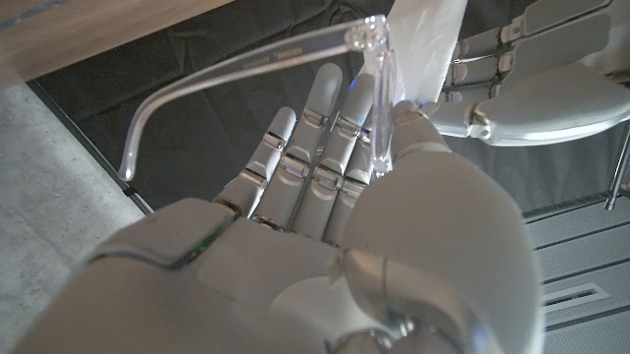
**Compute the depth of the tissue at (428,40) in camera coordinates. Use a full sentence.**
The tissue at (428,40) sits 15.0cm from the camera.

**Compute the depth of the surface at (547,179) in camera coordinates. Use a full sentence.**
The surface at (547,179) sits 72.6cm from the camera.

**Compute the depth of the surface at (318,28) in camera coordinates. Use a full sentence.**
The surface at (318,28) sits 51.7cm from the camera.

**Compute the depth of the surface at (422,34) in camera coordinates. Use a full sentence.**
The surface at (422,34) sits 14.8cm from the camera.

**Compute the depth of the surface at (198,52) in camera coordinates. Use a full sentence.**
The surface at (198,52) sits 53.0cm from the camera.

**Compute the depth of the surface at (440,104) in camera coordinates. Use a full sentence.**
The surface at (440,104) sits 16.4cm from the camera.

